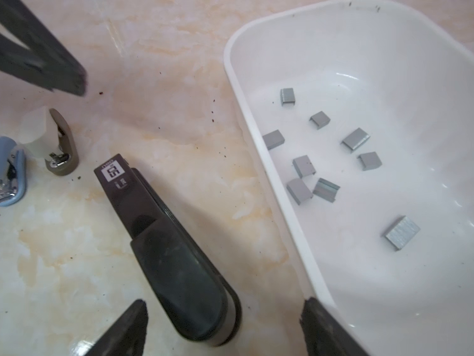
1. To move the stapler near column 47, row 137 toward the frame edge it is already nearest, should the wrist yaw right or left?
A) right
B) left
A
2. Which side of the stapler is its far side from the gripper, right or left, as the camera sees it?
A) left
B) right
A
